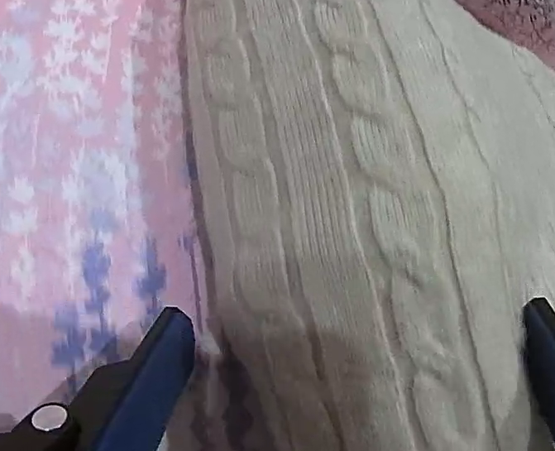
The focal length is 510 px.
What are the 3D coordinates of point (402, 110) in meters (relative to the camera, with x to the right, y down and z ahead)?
(0.029, -0.027, 0.113)

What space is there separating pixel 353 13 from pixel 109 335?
0.10 meters

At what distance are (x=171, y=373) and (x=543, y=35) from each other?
325 mm

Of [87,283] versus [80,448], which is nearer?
[80,448]

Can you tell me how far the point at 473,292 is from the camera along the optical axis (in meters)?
0.10

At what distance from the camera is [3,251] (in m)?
0.11

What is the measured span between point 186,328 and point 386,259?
1.83 inches

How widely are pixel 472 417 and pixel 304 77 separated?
8.5cm

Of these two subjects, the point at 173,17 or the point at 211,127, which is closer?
the point at 211,127

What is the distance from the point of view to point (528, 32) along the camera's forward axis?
29.6 cm

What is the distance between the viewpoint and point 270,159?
0.383 ft

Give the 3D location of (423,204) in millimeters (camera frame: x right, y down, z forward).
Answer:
(31, -4, 105)

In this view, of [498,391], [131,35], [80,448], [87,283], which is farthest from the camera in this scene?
[131,35]

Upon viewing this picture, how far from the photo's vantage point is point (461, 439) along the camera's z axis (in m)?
0.09

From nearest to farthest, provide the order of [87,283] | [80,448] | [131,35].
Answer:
[80,448] < [87,283] < [131,35]

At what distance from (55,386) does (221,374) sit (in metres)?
0.04

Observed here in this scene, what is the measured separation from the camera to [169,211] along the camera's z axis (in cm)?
13.5

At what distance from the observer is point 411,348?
0.10 metres

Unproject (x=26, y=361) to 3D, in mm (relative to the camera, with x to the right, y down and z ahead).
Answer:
(-56, 31, 101)

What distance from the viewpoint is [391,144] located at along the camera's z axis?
0.359ft

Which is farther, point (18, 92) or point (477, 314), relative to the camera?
point (18, 92)

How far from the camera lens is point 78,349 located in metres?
0.11

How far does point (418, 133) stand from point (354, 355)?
0.05 meters
